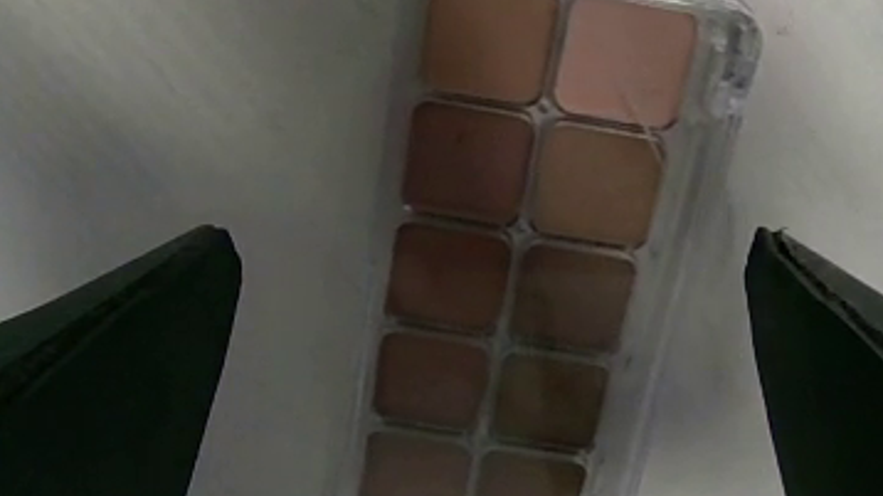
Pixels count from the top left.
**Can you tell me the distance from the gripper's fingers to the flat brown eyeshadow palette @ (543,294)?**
roughly 1.8 centimeters

